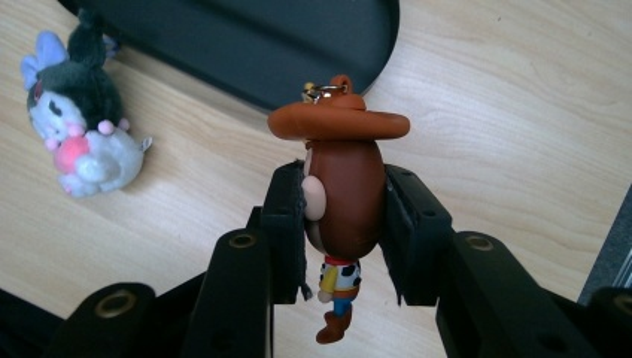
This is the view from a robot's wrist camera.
distance pixel <143, 66> and pixel <435, 172>
Answer in centimetres. Leave out the unit.
Answer:
26.3
Report the depth value at pixel <152, 137>. Answer in centimetres. Leave out the unit.
Answer:
27.4
How far does the camera sit from pixel <160, 121>, in centimetres? Leave out the unit.
Answer:
27.3
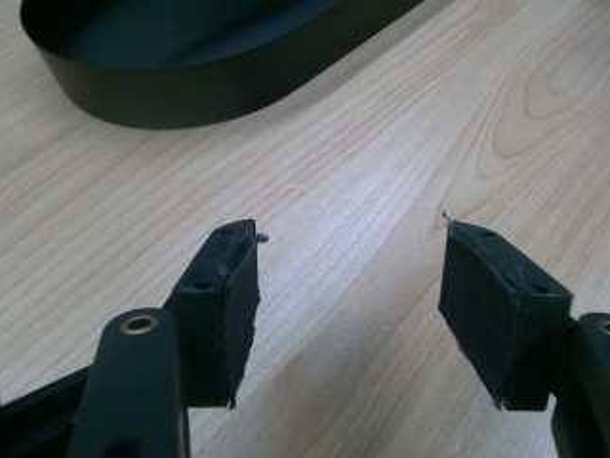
distance the tray seen at <182, 86> and pixel <235, 94>
Answer in centimetres. Leave out the unit.
Answer:
2.3
Report the depth value at the tray seen at <182, 86>. Answer in centimetres. Leave out the unit.
Answer:
16.9
How far does the camera sit from pixel <212, 333>, in centimetres? Leave out the unit.
Answer:
7.2
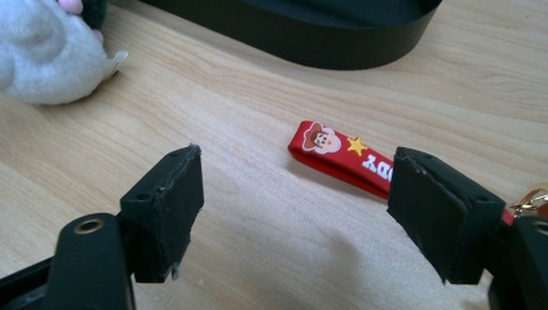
distance pixel <239, 165> and pixel <474, 138>
Answer in centimetres. Leave out the unit.
Answer:
13.1
Report the depth value at the red strap seen at <347, 158>. Answer in centimetres. Leave out the unit.
Answer:
12.7
How far does the camera sit from pixel <20, 176>, in centimetres? Leave out the unit.
Answer:
12.9
